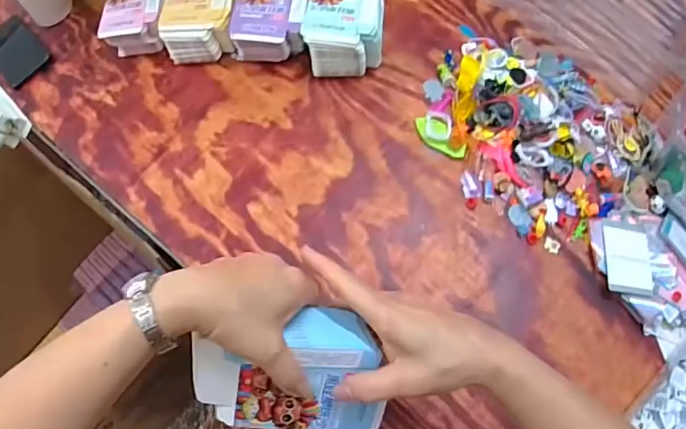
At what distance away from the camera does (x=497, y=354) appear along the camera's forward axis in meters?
0.344

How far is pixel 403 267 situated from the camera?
565mm

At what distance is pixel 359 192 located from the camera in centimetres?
59.9

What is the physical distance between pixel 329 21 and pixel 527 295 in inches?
15.08

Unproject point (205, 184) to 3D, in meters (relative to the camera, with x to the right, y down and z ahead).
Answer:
(-0.157, -0.036, 0.605)

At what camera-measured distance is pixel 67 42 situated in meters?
0.706

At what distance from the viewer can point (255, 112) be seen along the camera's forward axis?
63.9 cm

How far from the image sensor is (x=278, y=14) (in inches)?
24.86

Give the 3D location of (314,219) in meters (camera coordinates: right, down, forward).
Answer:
(-0.031, 0.006, 0.587)

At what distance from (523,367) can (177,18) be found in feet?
1.872

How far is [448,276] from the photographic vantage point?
565 millimetres

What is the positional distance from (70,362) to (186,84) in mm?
474

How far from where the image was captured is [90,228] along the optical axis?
96.0 cm

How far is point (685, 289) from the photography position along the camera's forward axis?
55.1 cm

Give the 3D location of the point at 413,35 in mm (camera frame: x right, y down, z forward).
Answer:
(105, -245, 696)
